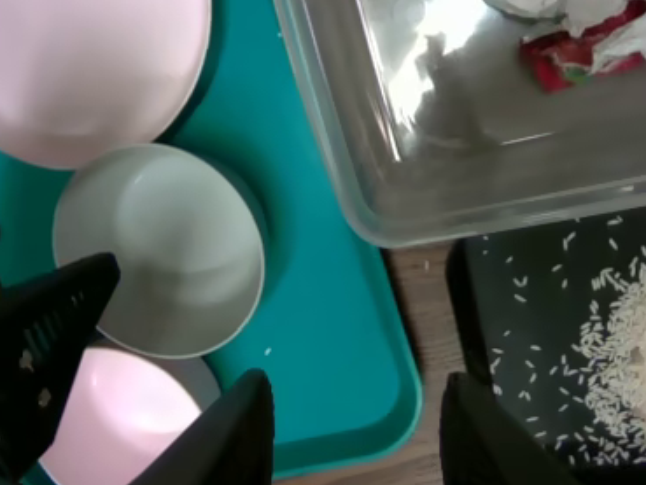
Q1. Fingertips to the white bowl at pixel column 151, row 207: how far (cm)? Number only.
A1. 27.1

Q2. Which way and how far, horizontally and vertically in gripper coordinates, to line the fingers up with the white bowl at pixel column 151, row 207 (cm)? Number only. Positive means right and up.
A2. (-12.1, -7.6)

